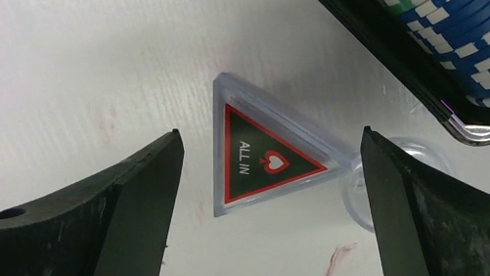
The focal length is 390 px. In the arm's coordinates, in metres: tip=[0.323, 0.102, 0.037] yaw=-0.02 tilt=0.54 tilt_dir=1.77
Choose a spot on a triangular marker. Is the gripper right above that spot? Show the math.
Triangular marker: pixel (270, 151)
Spot straight below the gripper: (279, 120)
Error right in the image ≈ -0.004 m
Error up in the image ≈ -0.014 m
Image right, in the arm's axes = (cos(yaw), sin(yaw)) = (cos(-0.02), sin(-0.02)) = (1.000, -0.020)
Image up, in the arm's axes = (-sin(yaw), cos(yaw)) = (0.020, 1.000)
Move = error right × image right + error up × image up = -0.004 × (1.000, -0.020) + (-0.014) × (0.020, 1.000) = (-0.004, -0.014) m
New position = tip + move = (0.323, 0.102) + (-0.004, -0.014) = (0.319, 0.088) m
Length of the move = √((-0.004)² + (-0.014)²) = 0.015 m
Lined up (within 0.02 m)? 0.015 < 0.02, so yes
